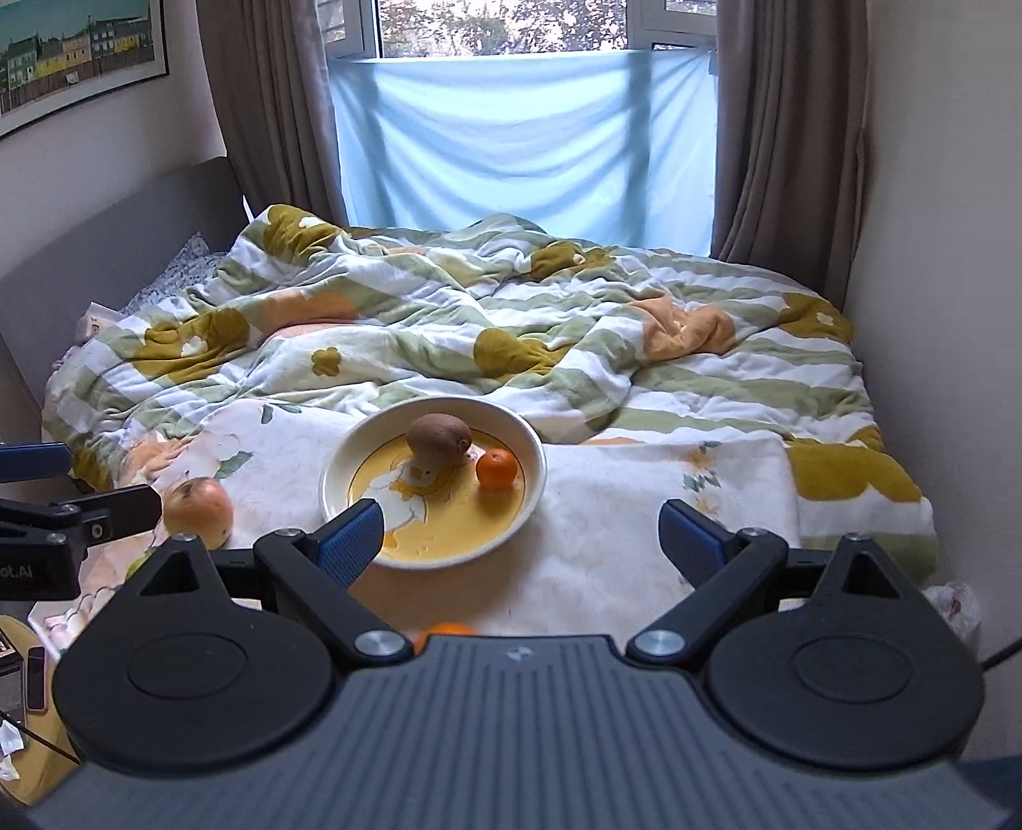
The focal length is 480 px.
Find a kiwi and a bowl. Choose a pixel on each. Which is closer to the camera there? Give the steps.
Kiwi: at (438, 439), depth ≈ 40.2 cm
Bowl: at (484, 416), depth ≈ 45.1 cm
Depths: 40.2 < 45.1
Closer: kiwi
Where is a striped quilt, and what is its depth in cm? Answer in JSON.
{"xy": [601, 344], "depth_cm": 80.2}
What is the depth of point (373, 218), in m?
1.620
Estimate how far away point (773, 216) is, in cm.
113.1
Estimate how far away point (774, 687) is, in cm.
4.4
